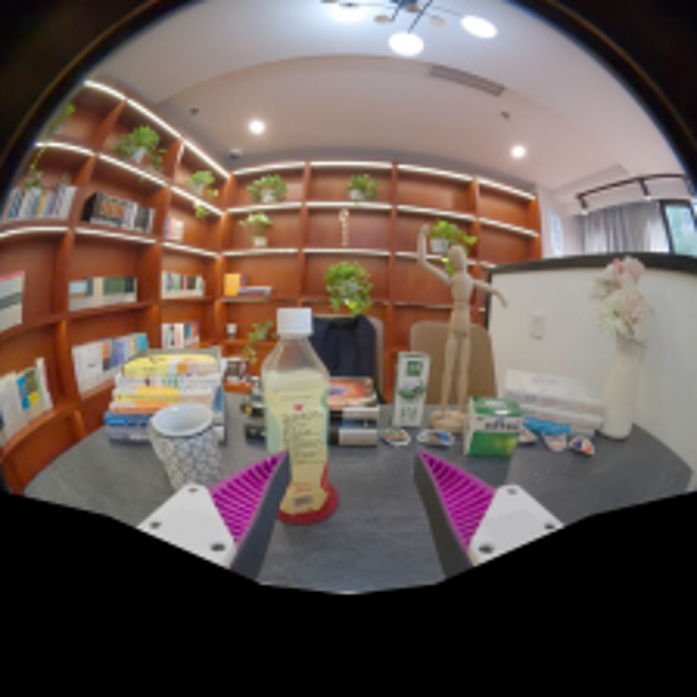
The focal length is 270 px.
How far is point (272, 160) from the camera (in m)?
2.079
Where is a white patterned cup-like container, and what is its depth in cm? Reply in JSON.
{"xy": [182, 437], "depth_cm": 22.9}
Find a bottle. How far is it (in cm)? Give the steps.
Location: (294, 378)
Edges: (267, 417), (329, 412)
Size in the image = √((329 - 267)² + (417 - 412)²) = 62 px
True size ≈ 5.2 cm
Depth = focal length · true size / size in the image = 270 · 5.2 / 62 = 22.6 cm
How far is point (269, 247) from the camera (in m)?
2.306
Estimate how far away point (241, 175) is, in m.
2.165
